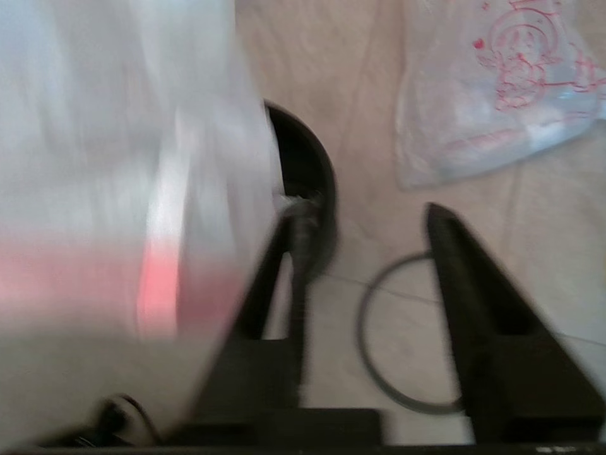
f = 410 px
Checking point x=444, y=136 against point x=290, y=80, the one with less depth is point x=444, y=136.
Checking point x=253, y=26 against point x=581, y=102, the one with less depth is point x=581, y=102.
Checking point x=451, y=29 against point x=160, y=399, the one with less depth is point x=451, y=29.
In this image, the depth of point x=598, y=249 is roughly 58.6 centimetres.
The real-world distance between point x=598, y=249 and point x=253, y=26 is approximately 70.3 centimetres.
Taking depth into account, point x=451, y=29 and point x=160, y=399 are 75.1 centimetres apart.
